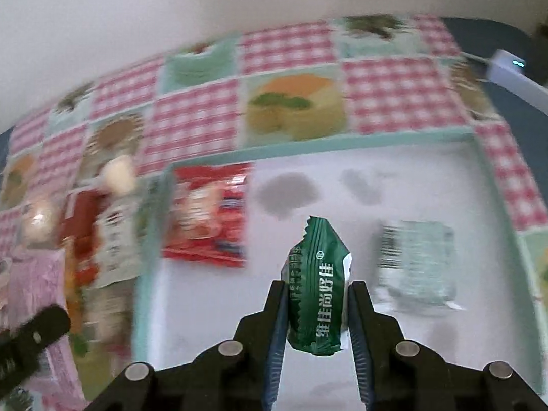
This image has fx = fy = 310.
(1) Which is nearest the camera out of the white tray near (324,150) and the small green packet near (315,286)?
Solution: The small green packet
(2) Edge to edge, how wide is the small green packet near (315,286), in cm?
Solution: 2.1cm
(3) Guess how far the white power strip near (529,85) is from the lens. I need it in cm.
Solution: 29.2cm
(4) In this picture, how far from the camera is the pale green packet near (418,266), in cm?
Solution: 20.2cm
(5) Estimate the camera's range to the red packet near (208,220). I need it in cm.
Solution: 23.4cm
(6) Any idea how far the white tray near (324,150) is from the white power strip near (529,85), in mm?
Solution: 273mm
